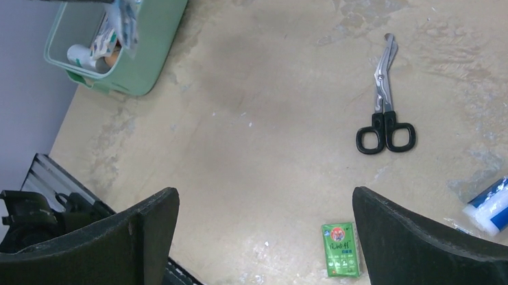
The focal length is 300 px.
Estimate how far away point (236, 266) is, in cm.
39.4
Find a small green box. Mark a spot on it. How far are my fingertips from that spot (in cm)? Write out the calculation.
Where the fingertips would meet: pixel (264, 192), depth ~ 15.0 cm
Small green box: pixel (338, 235), depth ~ 32.3 cm
Forward = object depth - fingertip depth = 32.3 - 15.0 = 17.3 cm
Right of the fingertips ~ 7.8 cm
Down from the fingertips ~ 6.5 cm
Distance = sqrt(forward**2 + right**2 + down**2) = sqrt(17.3**2 + 7.8**2 + 6.5**2) = 20.1 cm
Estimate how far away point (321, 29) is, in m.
0.40
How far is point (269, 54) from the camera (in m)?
0.43
